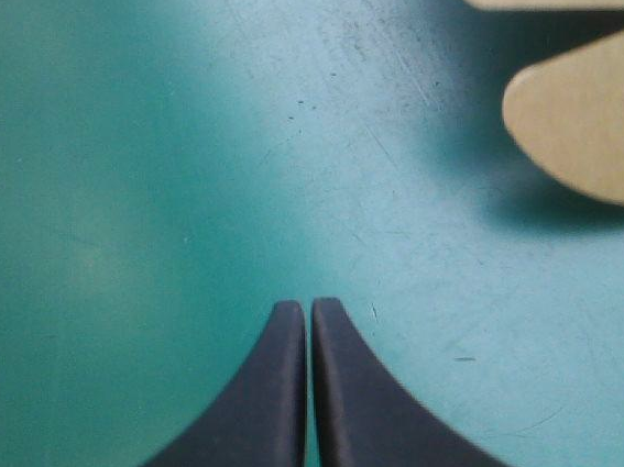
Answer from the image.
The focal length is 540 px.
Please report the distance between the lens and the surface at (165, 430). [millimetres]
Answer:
~285 mm.
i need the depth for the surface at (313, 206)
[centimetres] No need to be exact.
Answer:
~32 cm.
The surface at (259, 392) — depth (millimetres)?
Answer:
~82 mm.
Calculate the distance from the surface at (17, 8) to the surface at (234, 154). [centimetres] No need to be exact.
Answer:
~24 cm.
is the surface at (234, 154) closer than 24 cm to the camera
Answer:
No.
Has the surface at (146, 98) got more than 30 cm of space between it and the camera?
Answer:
Yes.
